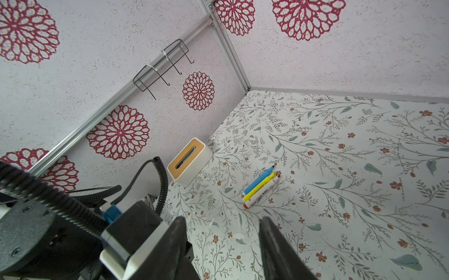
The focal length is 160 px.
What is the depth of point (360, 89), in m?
0.502
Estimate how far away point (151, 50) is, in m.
0.603
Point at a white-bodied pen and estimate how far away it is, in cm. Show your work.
Location: (273, 181)
Edges: (244, 207), (279, 176)
Apparent size = √((279 - 244)² + (207 - 176)²) = 47 px
Real size ≈ 13.0 cm
Depth = focal length × real size / apparent size = 160 × 13.0 / 47 = 44.3 cm
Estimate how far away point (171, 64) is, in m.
0.632
